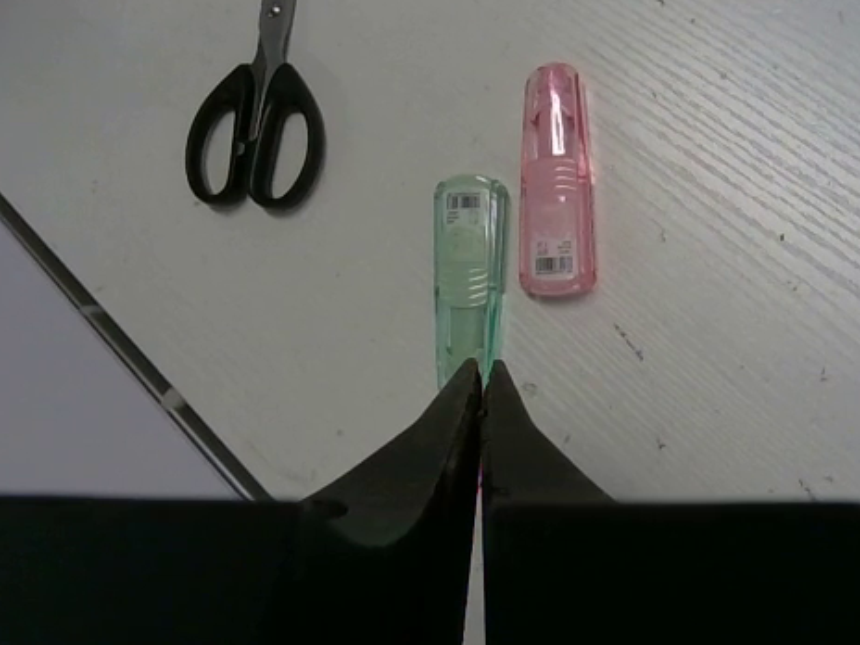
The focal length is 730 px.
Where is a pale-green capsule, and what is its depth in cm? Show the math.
Position in the image: (471, 264)
Opposite edges: (434, 280), (505, 280)
Span in the image = 505 - 434 = 71 px
Physical span ≈ 2.6 cm
Distance from the camera = focal length * physical span / span in the image = 730 * 2.6 / 71 = 26.7 cm
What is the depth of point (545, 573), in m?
0.032
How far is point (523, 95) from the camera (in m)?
0.276
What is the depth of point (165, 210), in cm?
32.3
